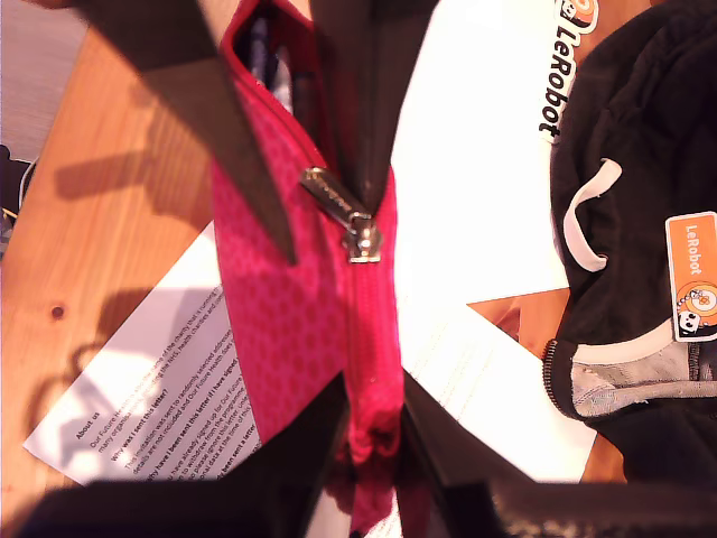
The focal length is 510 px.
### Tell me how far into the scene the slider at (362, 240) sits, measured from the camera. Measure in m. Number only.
0.122

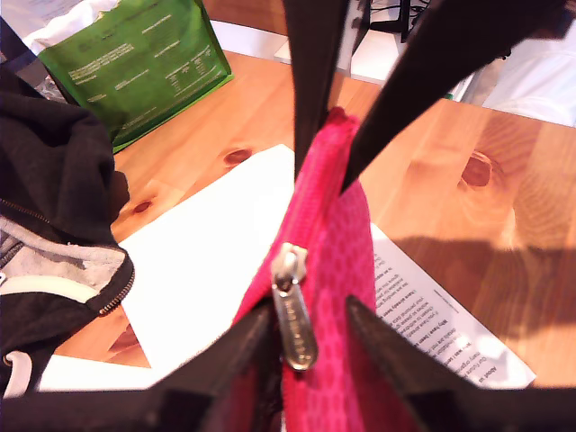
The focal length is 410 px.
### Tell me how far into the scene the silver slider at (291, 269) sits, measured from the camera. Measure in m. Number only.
0.115

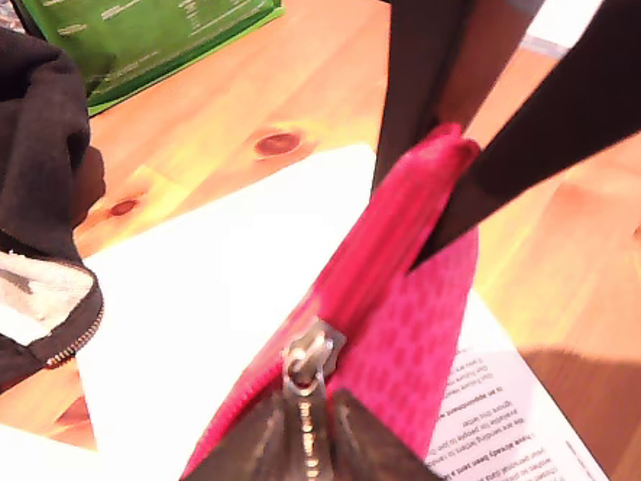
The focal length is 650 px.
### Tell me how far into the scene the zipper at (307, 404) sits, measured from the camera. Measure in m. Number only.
0.121

